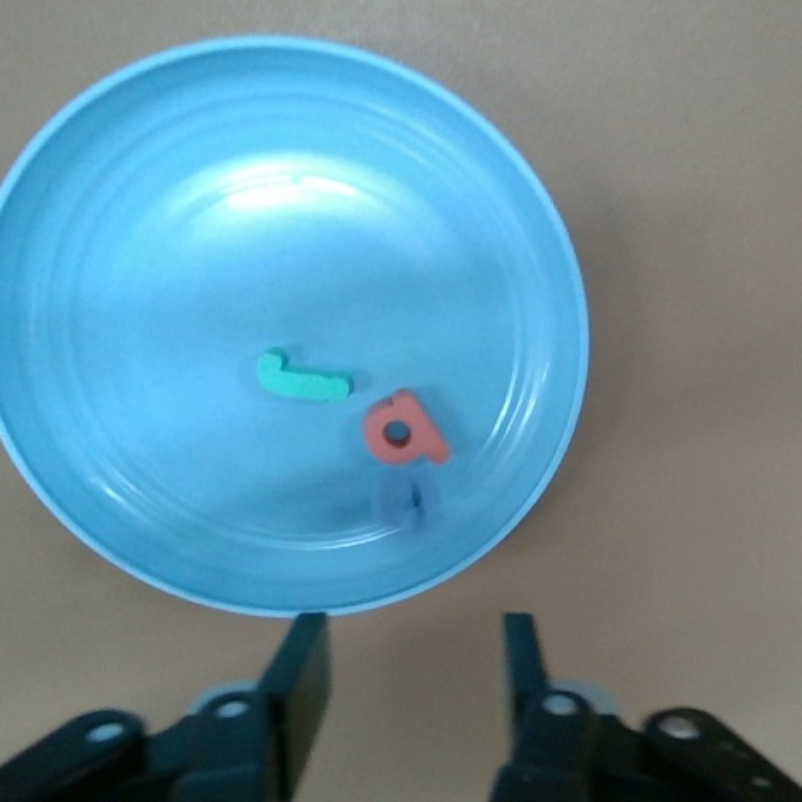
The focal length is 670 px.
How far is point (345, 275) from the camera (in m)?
0.234
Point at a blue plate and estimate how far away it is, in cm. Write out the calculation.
Location: (107, 233)
Opposite edges: (280, 38), (280, 616)
Size in pixels = 616 - 38 = 578 px
True size ≈ 19.5 cm
Depth = focal length · true size / size in pixels = 670 · 19.5 / 578 = 22.6 cm
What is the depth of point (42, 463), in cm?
22.4
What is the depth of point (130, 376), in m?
0.236
